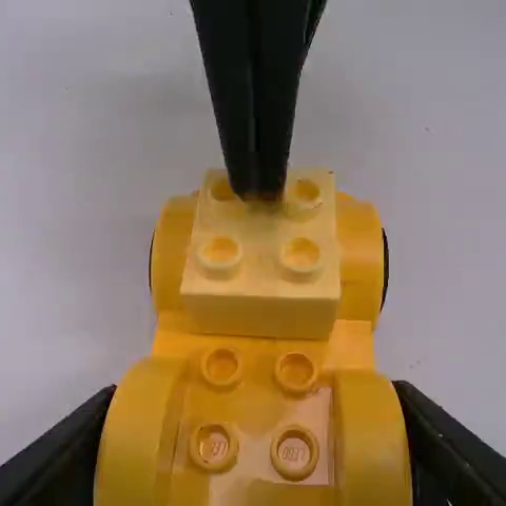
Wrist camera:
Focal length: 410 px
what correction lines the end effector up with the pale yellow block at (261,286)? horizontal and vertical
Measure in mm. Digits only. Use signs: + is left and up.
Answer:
[-1, 30]
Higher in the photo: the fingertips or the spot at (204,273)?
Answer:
the spot at (204,273)
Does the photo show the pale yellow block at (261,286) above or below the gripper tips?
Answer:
above
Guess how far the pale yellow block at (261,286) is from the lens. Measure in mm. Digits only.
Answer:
85
